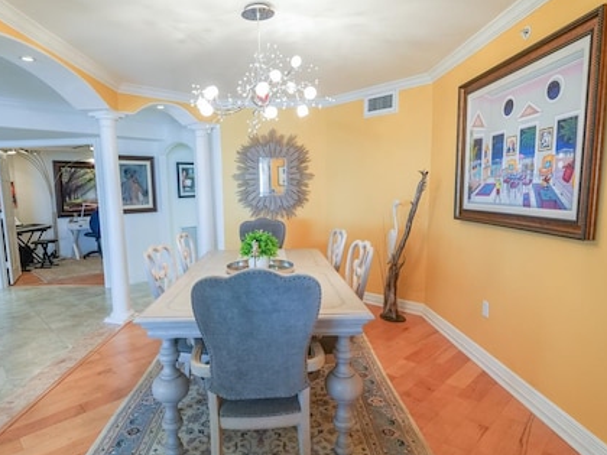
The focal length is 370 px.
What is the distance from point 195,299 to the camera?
1.34m

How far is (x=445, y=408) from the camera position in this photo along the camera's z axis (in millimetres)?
2296

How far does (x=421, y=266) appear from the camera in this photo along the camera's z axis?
3958 mm

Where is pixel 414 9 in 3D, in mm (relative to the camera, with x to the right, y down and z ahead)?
(643, -1316, 2426)

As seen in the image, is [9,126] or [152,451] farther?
[9,126]

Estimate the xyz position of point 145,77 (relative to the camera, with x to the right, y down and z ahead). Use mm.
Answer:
(-1511, -1408, 3384)

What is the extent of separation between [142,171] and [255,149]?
209 centimetres

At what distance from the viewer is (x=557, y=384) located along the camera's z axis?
218 cm

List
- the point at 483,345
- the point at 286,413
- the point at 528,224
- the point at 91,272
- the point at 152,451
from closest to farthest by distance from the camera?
the point at 286,413 < the point at 152,451 < the point at 528,224 < the point at 483,345 < the point at 91,272

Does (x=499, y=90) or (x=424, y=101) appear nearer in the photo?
(x=499, y=90)

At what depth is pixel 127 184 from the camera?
5224 mm

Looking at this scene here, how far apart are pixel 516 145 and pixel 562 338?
1155mm

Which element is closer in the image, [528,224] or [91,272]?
[528,224]

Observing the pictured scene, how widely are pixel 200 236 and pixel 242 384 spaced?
3454 millimetres

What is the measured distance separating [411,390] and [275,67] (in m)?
2.74

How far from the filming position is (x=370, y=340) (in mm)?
3271

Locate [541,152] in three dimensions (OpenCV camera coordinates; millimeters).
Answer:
(1299, -408, 2279)

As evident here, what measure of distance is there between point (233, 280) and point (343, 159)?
3.30 m

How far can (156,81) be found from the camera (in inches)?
139

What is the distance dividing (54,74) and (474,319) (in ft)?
12.4

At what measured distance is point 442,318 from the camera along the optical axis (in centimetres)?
352

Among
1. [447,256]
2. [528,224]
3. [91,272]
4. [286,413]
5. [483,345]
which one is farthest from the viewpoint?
[91,272]

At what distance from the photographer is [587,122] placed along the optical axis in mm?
1967
